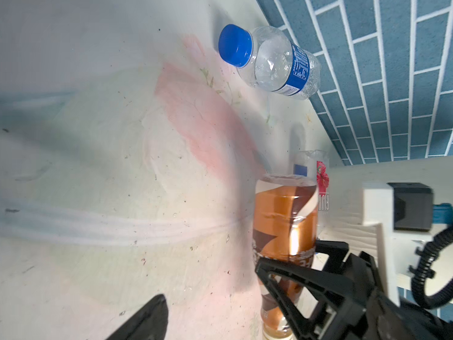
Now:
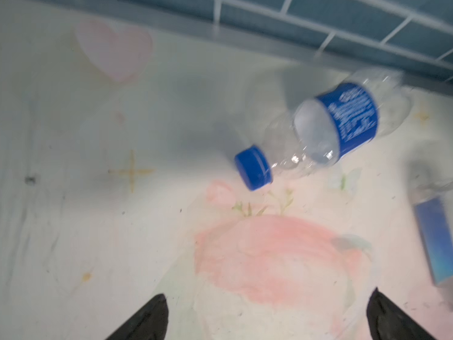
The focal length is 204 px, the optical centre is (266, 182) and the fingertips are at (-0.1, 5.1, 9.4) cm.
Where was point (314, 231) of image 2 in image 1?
[245, 135]
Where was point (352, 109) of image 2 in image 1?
[301, 59]
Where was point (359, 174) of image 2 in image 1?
[276, 121]
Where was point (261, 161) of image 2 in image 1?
[249, 43]
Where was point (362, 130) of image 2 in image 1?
[300, 76]
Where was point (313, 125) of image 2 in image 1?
[285, 45]
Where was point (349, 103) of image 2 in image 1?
[300, 54]
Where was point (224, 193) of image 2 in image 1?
[198, 52]
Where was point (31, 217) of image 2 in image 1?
out of view
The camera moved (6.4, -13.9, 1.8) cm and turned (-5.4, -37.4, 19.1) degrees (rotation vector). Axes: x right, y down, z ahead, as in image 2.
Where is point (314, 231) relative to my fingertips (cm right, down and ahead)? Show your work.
Same point in image 1: (245, 135)
Lens distortion: small
Without the rotation = (245, 135) rotated by (5.4, 37.4, -19.1) degrees = (367, 92)
Shift in y = 92 - 231 = -139 px
Pixels from centre = 92 - 182 = -90 px
Depth = (focal length × move down - pixels from centre × move ahead) / shift = (204 × (-13.9) - (-90) × 1.8) / (-139) = (-2835.6 - (-162)) / (-139) = -2673.6 / (-139) = 19.2 cm
Right of the camera ≈ 4.5 cm
Down from the camera ≈ 4.3 cm
Offset = (right, down, depth) - fingertips = (4.5, 4.3, 19.2) - (-0.1, 5.1, 9.4) = (4.6, -0.8, 9.8) cm
Is that point where the fingertips would close? no
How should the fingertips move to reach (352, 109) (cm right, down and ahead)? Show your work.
Same point in image 1: (301, 59)
Lens distortion: small
Without the rotation = (301, 59) rotated by (5.4, 37.4, -19.1) degrees = (414, -53)
Shift in y = -53 - 109 = -162 px
Pixels from centre = -53 - 182 = -235 px
Depth = (focal length × move down - pixels from centre × move ahead) / shift = (204 × (-13.9) - (-235) × 1.8) / (-162) = (-2835.6 - (-423)) / (-162) = -2412.6 / (-162) = 14.9 cm
Right of the camera ≈ 6.3 cm
Down from the camera ≈ -5.0 cm
Offset = (right, down, depth) - fingertips = (6.3, -5.0, 14.9) - (-0.1, 5.1, 9.4) = (6.4, -10.1, 5.5) cm
Is that point where the fingertips would close? no
